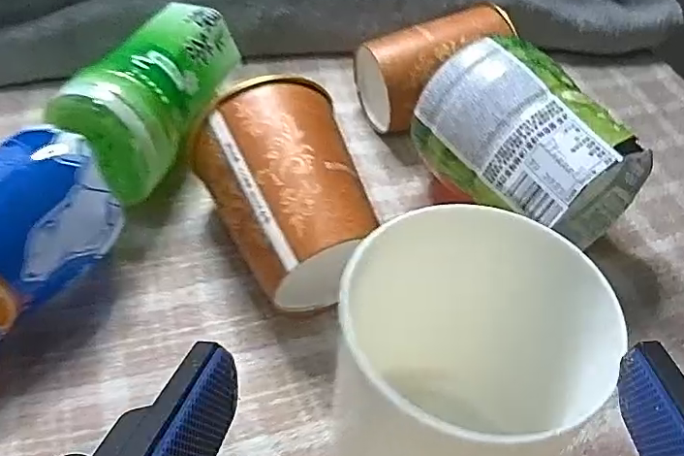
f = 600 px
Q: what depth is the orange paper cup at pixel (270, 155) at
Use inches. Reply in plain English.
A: The orange paper cup at pixel (270, 155) is at a depth of 8.8 inches.
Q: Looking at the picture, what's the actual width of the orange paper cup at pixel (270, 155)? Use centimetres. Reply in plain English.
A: The orange paper cup at pixel (270, 155) is approximately 5.8 centimetres in width.
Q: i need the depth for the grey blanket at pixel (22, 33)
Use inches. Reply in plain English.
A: In this image, the depth of the grey blanket at pixel (22, 33) is roughly 11.5 inches.
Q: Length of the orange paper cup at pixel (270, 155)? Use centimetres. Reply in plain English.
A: The real-world length of the orange paper cup at pixel (270, 155) comes to approximately 10.0 centimetres.
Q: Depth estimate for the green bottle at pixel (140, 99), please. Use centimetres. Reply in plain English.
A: From where the picture was taken, the green bottle at pixel (140, 99) is about 23.5 centimetres away.
